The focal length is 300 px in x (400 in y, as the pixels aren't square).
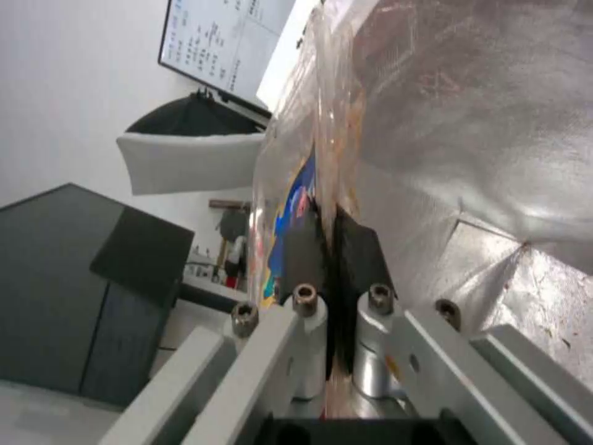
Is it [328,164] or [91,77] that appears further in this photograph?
[91,77]

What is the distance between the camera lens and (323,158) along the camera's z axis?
134 millimetres

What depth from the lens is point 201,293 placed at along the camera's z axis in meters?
1.355

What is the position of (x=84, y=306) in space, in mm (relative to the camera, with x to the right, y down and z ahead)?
(-589, 173, 833)

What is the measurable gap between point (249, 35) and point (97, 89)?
1.286 meters

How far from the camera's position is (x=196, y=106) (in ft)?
4.950

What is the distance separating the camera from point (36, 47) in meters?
2.308

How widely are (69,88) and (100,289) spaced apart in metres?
2.164

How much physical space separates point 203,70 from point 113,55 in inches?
29.04

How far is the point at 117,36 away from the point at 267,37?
1193mm

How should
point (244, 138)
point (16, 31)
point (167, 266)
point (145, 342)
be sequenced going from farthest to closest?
1. point (16, 31)
2. point (244, 138)
3. point (167, 266)
4. point (145, 342)

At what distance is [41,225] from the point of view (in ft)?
3.349

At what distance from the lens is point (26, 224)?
3.266 ft

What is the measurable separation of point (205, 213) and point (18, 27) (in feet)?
5.558

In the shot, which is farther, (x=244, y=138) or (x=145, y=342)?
(x=244, y=138)

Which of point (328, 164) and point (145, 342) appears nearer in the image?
point (328, 164)

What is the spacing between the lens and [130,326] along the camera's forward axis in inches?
33.67

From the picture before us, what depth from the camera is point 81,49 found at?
2366mm

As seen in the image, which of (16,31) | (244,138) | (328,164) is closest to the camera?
(328,164)

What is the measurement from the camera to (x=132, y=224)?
4.260ft

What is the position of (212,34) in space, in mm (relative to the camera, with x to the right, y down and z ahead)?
(-664, -1113, 2366)

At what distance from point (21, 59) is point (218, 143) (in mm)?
2075

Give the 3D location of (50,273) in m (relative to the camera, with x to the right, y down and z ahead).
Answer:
(-0.715, 0.109, 0.871)
